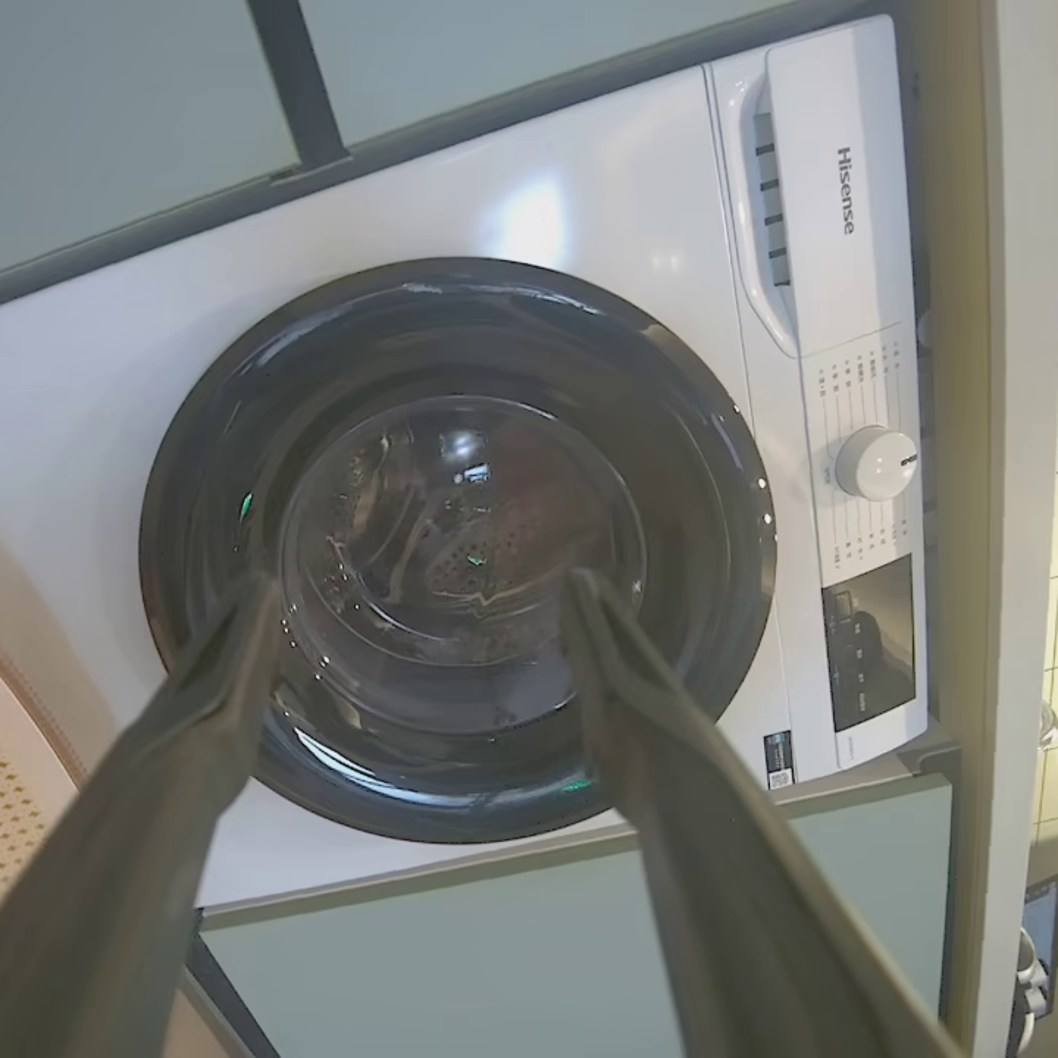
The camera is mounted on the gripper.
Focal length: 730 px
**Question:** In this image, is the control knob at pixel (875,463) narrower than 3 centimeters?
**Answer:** no

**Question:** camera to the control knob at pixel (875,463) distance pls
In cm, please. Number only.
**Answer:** 52.4

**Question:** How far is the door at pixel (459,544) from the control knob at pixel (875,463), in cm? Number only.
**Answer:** 31.3

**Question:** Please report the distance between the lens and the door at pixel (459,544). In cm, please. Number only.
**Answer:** 58.2

